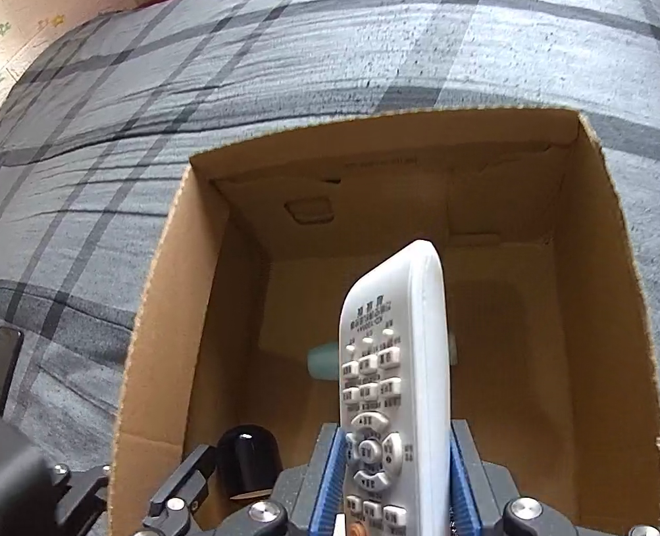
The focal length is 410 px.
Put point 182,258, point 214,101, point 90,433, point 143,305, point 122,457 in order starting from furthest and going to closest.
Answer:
point 214,101
point 90,433
point 182,258
point 143,305
point 122,457

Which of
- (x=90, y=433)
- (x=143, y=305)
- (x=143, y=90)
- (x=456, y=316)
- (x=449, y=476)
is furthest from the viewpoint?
(x=143, y=90)

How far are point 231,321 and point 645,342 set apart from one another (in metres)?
0.22

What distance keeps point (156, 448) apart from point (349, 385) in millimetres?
108

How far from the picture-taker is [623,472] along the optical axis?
0.11 meters

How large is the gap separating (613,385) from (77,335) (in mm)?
426

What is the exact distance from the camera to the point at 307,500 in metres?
0.08

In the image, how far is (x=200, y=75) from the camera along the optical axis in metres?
0.56

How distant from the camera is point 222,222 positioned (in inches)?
9.44

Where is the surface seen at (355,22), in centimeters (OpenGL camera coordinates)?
(2.1, 36.6, -52.1)

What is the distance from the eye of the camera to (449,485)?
8.6 centimetres

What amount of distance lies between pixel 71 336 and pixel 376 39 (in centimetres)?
49.4

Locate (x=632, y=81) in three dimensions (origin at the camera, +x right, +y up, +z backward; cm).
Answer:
(32.7, 23.4, -33.3)

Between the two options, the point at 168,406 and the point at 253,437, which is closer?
the point at 168,406

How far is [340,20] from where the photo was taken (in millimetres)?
533

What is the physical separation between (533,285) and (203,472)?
0.738 feet

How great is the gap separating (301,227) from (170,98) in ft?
1.40

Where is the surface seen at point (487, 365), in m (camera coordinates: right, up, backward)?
(0.093, -0.057, -0.222)

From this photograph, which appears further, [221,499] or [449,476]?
[221,499]

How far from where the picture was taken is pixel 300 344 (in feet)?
0.88

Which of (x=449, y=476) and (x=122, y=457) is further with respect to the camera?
(x=122, y=457)

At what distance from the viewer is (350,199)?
246mm

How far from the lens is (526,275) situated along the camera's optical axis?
0.796ft
